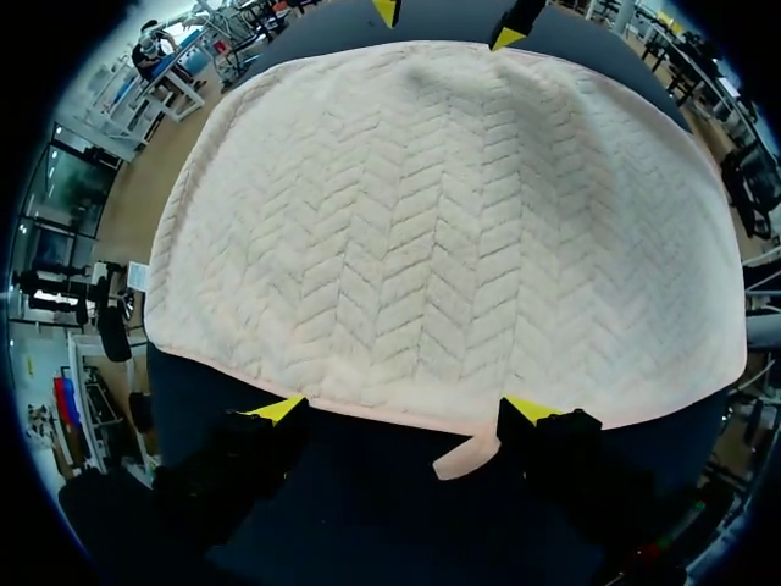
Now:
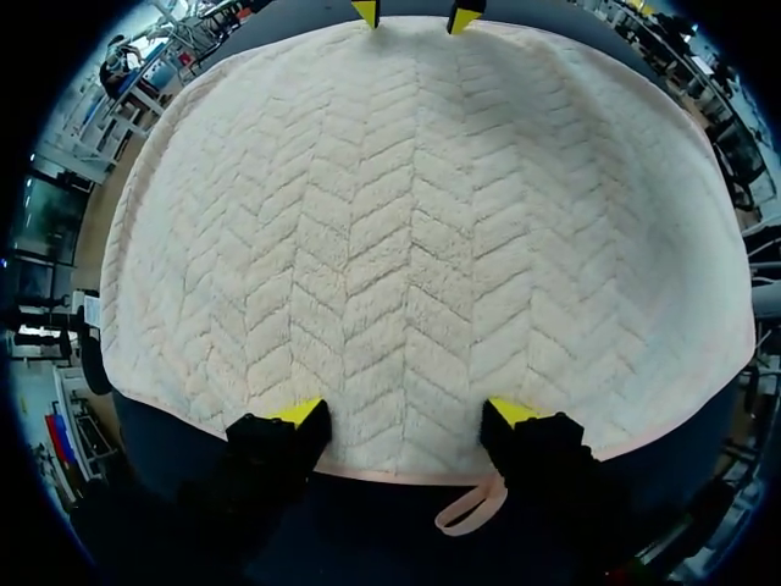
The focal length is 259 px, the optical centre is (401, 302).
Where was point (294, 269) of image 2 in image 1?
[346, 254]
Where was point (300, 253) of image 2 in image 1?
[351, 243]
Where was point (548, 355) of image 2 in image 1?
[529, 335]
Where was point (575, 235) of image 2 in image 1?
[559, 246]
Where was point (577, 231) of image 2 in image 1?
[561, 243]
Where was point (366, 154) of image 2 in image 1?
[405, 173]
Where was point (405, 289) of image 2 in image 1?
[427, 276]
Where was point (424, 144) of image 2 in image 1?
[449, 169]
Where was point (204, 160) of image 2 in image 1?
[265, 158]
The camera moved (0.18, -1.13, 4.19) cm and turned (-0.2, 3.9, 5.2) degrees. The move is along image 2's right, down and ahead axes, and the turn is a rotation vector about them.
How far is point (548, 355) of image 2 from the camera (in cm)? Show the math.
Match in image 1: (529, 335)
Lens distortion: too large to triangulate
Depth ~ 9.8 cm
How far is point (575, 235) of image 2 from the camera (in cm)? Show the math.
Match in image 1: (559, 246)
Lens distortion: too large to triangulate
Depth ~ 10.0 cm
